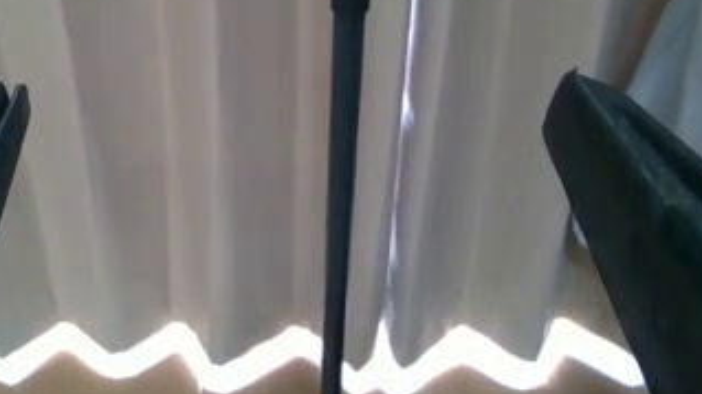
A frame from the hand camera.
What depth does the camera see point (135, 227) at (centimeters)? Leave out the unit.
90.7
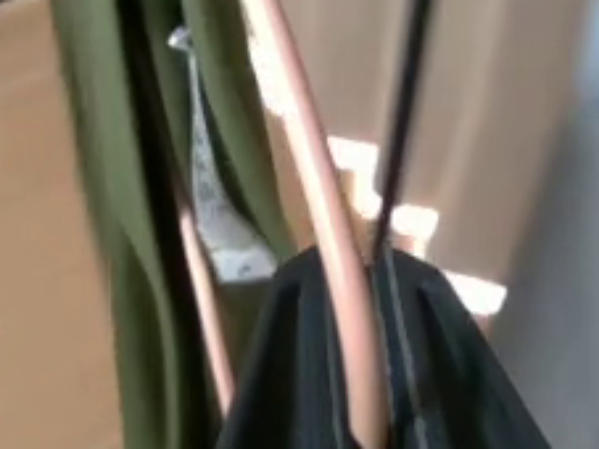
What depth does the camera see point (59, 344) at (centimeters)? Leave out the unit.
123.4
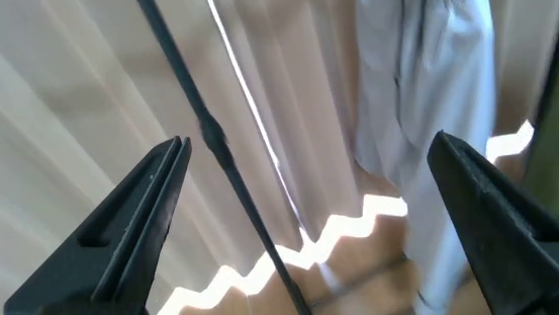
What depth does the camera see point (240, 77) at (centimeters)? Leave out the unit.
69.3
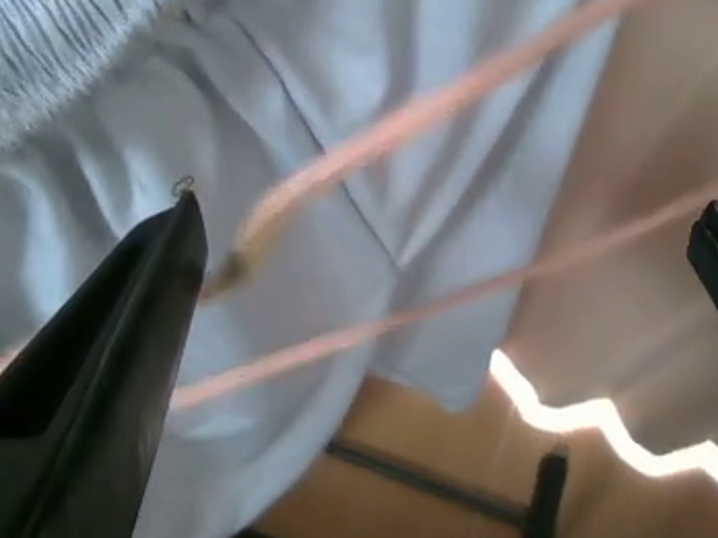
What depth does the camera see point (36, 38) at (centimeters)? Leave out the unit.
20.1
